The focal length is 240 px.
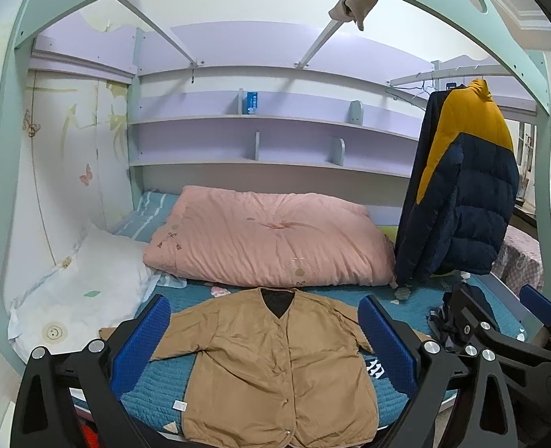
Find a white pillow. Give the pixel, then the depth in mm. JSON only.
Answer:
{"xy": [79, 291], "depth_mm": 577}

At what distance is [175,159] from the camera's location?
1265mm

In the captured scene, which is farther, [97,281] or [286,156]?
[286,156]

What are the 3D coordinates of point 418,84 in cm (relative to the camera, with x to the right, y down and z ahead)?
(95.3, -92.8, 116.4)

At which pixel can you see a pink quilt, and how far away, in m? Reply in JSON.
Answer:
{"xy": [272, 240], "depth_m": 0.874}

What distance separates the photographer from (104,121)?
2.804 ft

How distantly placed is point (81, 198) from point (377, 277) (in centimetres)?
127.2

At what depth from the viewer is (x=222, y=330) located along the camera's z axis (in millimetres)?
652

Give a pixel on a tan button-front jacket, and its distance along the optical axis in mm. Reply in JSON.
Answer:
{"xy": [276, 371], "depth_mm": 531}

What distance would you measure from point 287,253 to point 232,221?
24.7cm

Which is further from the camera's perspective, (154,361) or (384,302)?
(384,302)

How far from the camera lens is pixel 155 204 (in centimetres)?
126.0

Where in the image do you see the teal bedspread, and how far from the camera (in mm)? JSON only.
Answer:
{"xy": [148, 400], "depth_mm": 393}

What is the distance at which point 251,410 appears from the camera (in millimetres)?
420

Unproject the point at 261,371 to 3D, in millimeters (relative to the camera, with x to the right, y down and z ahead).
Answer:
(-34, 376, 527)

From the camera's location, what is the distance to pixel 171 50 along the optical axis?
0.97 metres

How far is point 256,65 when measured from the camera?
1.09 metres

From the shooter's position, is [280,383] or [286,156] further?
[286,156]

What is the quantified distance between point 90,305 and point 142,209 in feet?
2.62

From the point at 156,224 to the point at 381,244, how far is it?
1035 millimetres

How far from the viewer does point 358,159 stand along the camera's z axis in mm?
1340
